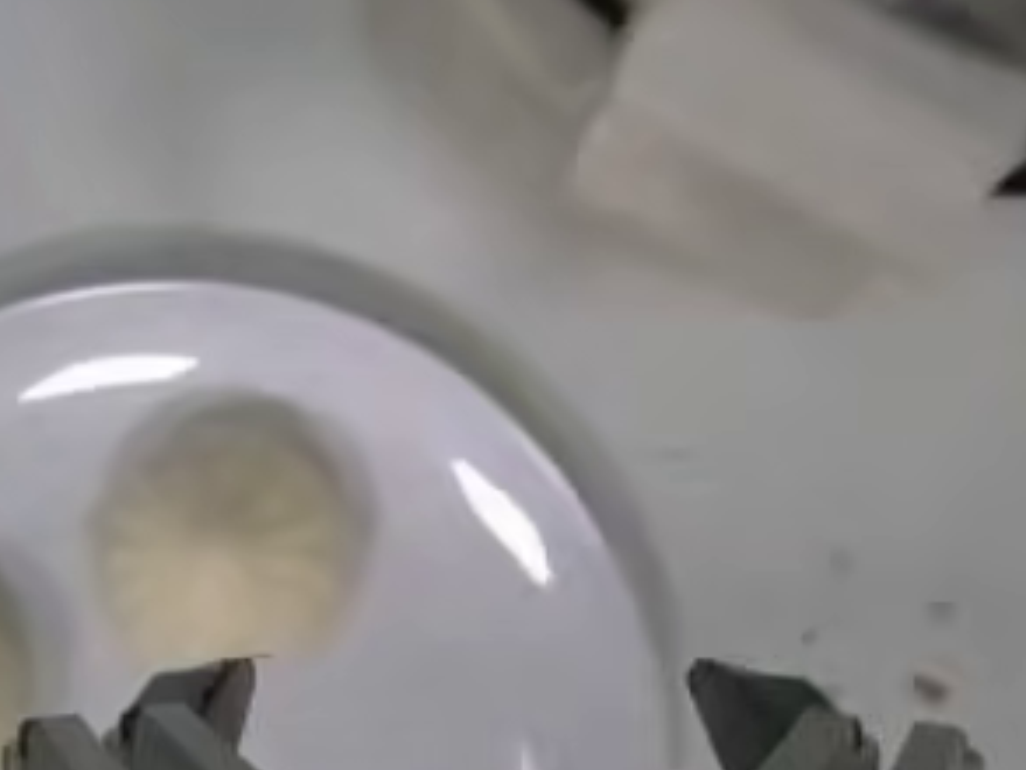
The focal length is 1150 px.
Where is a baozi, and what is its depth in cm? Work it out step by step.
Pixel: (222, 523)
Edges: (89, 543), (367, 512)
Size in pixels = √((367 − 89)² + (543 − 512)²) = 280 px
Physical size ≈ 9.1 cm
Depth = focal length × physical size / size in pixels = 1150 × 9.1 / 280 = 37.4 cm
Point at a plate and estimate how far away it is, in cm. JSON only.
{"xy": [446, 638], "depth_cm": 38.6}
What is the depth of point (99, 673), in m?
0.369
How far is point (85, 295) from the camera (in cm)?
36.1
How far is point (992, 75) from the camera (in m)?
0.224
